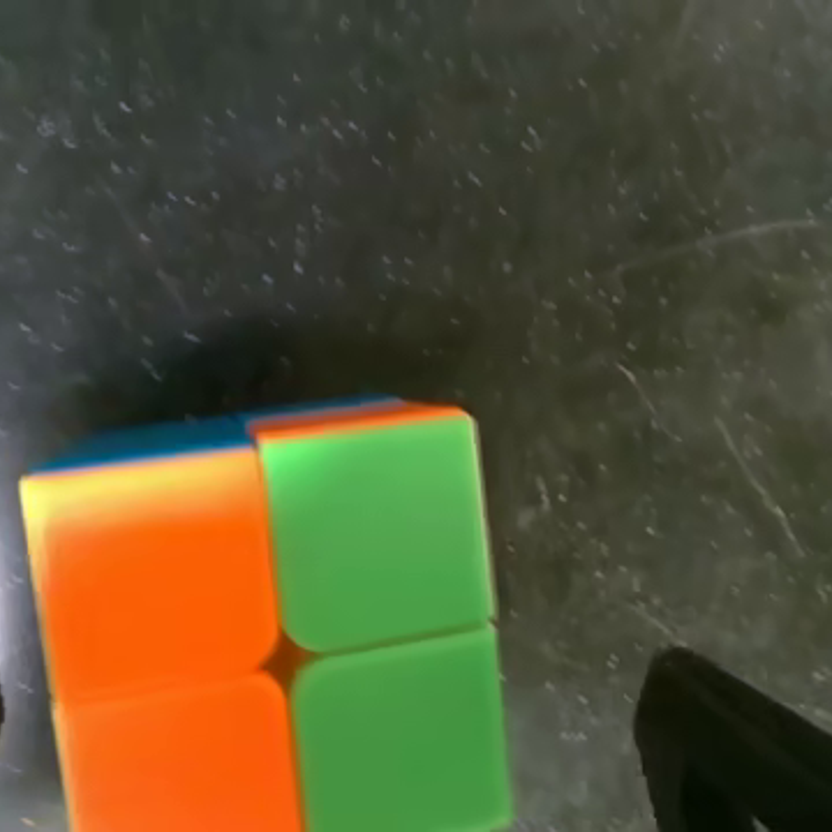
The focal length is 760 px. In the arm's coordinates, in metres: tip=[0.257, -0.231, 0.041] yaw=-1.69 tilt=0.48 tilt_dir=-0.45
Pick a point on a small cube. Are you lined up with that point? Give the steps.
Small cube: pixel (266, 613)
Going straight down, the gripper lands at: (322, 655)
Offset right in the picture ≈ -0.008 m
Offset up in the picture ≈ 0.008 m
Picture right, in the arm's axes = (cos(yaw), sin(yaw)) = (cos(-1.69), sin(-1.69)) = (-0.119, -0.993)
Picture up, in the arm's axes = (-sin(yaw), cos(yaw)) = (0.993, -0.119)
Move = offset right × picture right + offset up × picture up = -0.008 × (-0.119, -0.993) + 0.008 × (0.993, -0.119) = (0.009, 0.007) m
Target = tip + move = (0.257, -0.231) + (0.009, 0.007) = (0.266, -0.224) m
Distance to move = √(0.009² + 0.007²) = 0.011 m
Lined up (within 0.02 m)? 0.011 < 0.02, so yes
